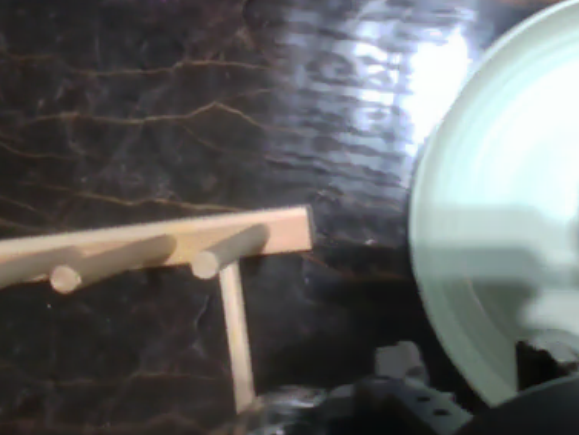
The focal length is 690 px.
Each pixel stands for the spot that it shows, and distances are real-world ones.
How far is point x=214, y=37 away from point x=286, y=286?
Approximately 4.7 in.
How far is point x=266, y=277 away from point x=473, y=395?
Approximately 4.3 in.
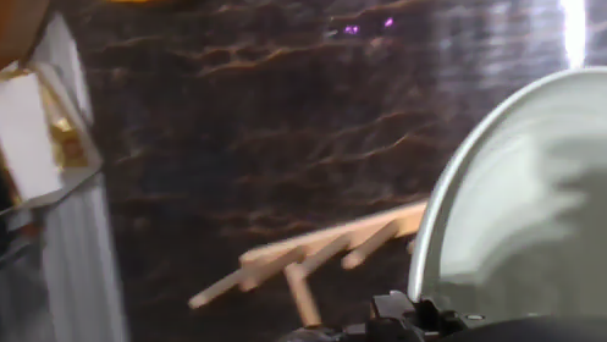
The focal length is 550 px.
How far is point x=343, y=320 away from point x=202, y=310?
Approximately 6.9 in.
How far is point x=297, y=62 away from point x=428, y=165?
Approximately 5.6 in.
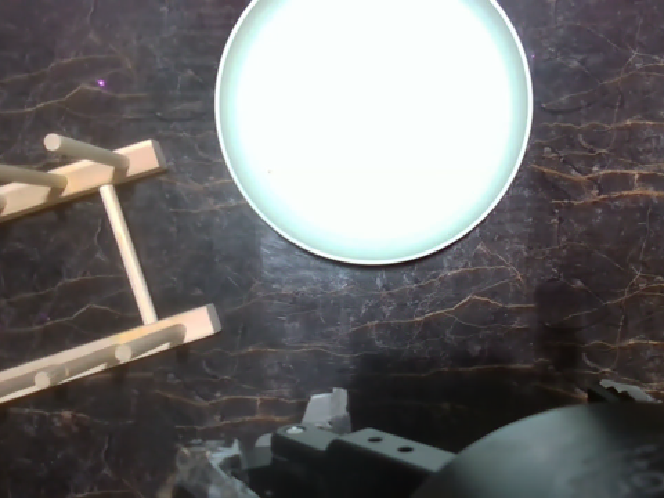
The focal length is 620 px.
How far is point x=256, y=127 away from point x=288, y=210?
Approximately 2.3 in.
How far is point x=489, y=194 away from point x=139, y=209?
Approximately 9.2 in.
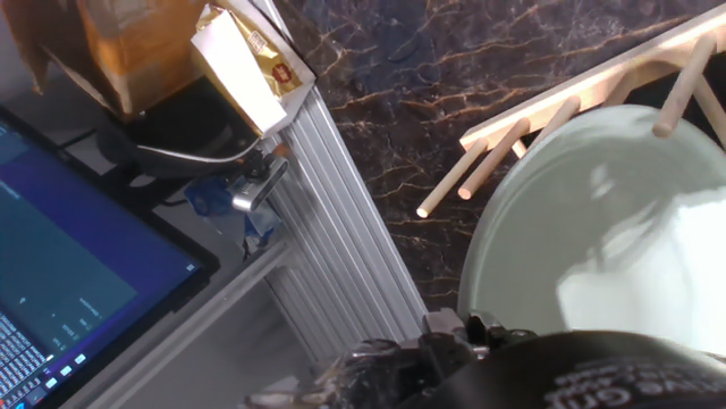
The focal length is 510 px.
How far is point x=330, y=253 away from point x=59, y=188?
Approximately 13.7 in.
How far is point x=271, y=328 away from point x=209, y=232?
Approximately 16.7 in.
